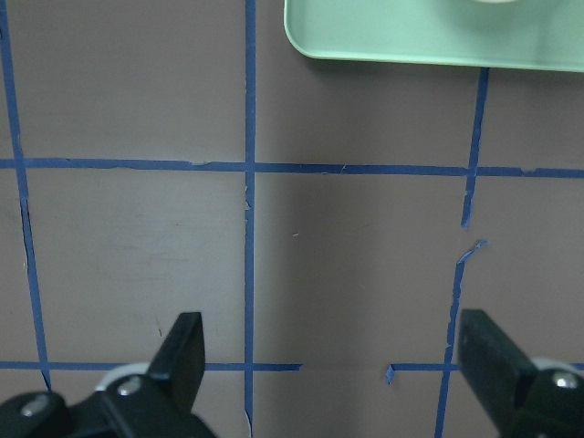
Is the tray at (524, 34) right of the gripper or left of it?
right

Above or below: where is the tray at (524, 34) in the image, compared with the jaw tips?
above

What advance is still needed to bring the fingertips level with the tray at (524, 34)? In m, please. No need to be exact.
0.31

